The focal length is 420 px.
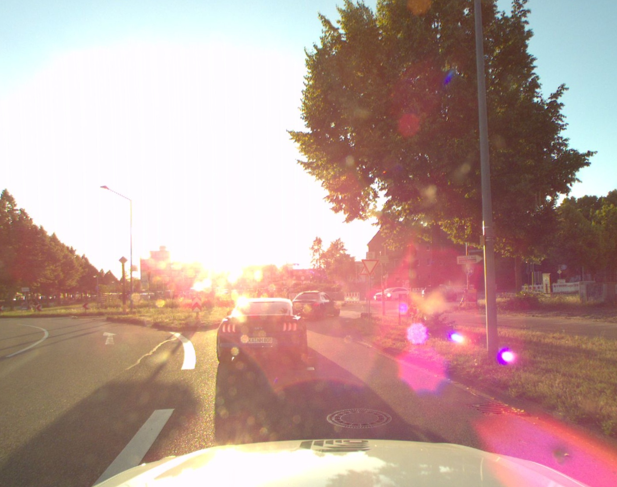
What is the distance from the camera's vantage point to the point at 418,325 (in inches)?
524

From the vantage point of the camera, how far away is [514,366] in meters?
6.70

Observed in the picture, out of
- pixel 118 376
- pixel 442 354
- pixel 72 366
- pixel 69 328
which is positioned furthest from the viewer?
pixel 69 328

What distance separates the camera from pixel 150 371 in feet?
27.0

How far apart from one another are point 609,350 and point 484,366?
3.33 meters

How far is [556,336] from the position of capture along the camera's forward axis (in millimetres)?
10297

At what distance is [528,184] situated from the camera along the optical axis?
378 inches

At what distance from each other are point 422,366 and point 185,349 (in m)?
6.40

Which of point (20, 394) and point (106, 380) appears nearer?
point (20, 394)

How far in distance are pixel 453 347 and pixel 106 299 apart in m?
55.2

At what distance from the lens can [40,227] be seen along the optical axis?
56.6 m

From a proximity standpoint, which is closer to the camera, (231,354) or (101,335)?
(231,354)

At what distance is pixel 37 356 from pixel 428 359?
375 inches

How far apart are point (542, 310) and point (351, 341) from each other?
12.9 m

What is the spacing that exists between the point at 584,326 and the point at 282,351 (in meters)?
10.1

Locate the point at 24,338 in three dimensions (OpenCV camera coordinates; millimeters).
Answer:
(-10175, 3426, 15361)

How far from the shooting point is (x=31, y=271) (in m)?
53.0

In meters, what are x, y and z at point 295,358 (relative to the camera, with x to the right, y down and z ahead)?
(-0.26, 2.37, 8.51)

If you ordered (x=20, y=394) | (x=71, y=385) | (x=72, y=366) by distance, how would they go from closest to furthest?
1. (x=20, y=394)
2. (x=71, y=385)
3. (x=72, y=366)

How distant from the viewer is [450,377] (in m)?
6.93

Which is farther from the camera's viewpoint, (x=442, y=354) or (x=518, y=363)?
(x=442, y=354)

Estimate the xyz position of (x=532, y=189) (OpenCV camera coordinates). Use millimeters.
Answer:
(5320, -1247, 9824)

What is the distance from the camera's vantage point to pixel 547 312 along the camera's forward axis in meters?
17.7
